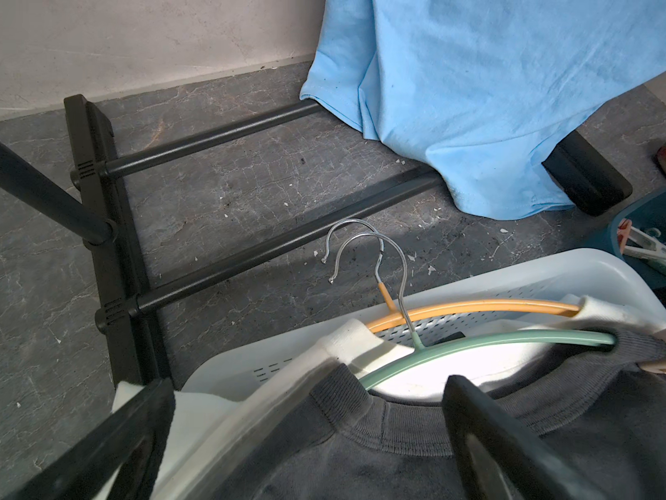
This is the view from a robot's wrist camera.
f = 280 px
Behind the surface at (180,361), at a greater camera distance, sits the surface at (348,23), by 5.6 centimeters.
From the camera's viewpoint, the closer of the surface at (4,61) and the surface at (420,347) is the surface at (420,347).
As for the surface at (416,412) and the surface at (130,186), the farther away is the surface at (130,186).
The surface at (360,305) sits 30.5 centimeters from the camera.
